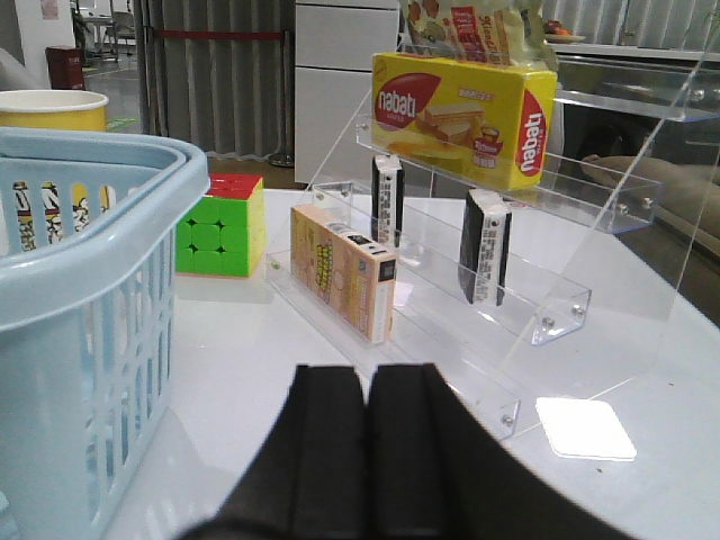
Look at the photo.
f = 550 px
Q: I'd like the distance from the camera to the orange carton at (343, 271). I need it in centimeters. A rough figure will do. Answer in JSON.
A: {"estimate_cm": 50}
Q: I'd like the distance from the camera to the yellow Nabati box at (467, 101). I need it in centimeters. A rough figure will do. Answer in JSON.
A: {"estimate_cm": 46}
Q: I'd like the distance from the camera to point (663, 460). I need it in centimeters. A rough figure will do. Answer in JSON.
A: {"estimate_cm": 38}
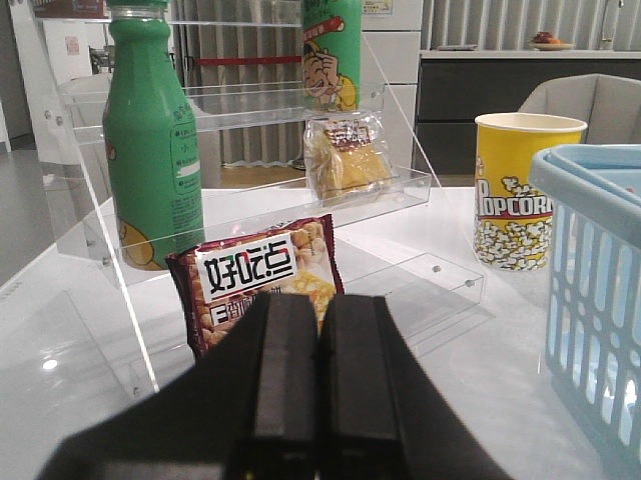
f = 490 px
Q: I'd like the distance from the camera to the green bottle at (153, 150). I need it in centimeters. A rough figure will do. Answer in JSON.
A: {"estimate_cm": 35}
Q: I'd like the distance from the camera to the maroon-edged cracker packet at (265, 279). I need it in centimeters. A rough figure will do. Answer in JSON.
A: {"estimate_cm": 37}
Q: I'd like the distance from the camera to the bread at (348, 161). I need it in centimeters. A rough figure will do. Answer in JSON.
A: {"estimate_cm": 50}
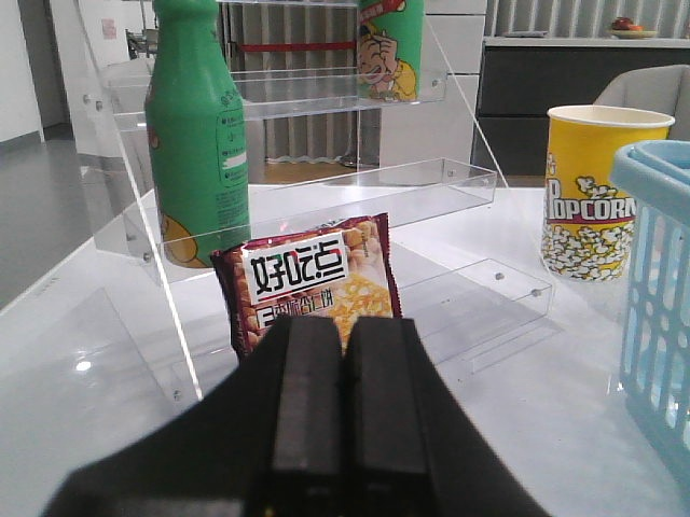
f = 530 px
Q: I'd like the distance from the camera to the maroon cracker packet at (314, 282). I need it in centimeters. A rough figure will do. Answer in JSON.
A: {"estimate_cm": 37}
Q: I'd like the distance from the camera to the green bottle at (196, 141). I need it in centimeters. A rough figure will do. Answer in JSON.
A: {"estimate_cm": 35}
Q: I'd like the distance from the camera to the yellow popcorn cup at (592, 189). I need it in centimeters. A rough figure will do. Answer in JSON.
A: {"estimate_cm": 54}
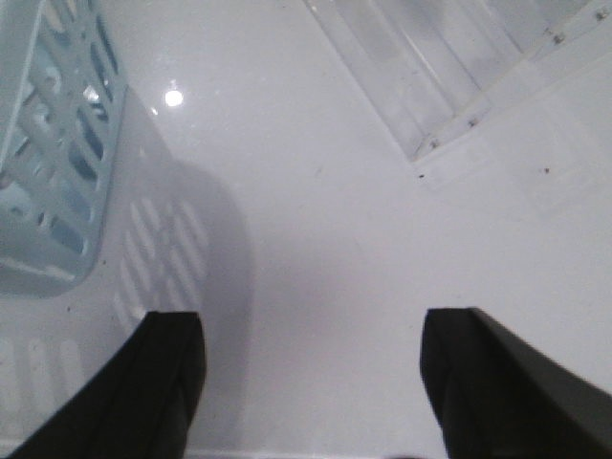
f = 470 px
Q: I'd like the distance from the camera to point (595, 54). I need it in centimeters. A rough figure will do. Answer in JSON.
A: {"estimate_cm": 37}
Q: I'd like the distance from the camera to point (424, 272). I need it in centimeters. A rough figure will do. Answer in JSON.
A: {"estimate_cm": 31}
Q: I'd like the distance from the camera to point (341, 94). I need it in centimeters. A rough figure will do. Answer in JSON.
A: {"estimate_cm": 35}
